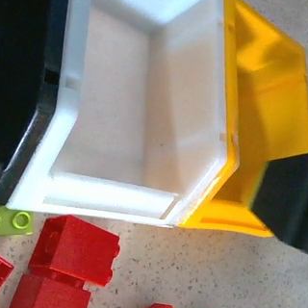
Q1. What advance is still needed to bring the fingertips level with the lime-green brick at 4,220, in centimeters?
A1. Counting only the direction the gripper points, the lime-green brick at 4,220 is ahead of the jaw tips by 9.4 centimeters.

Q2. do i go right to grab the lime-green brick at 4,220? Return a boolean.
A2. false

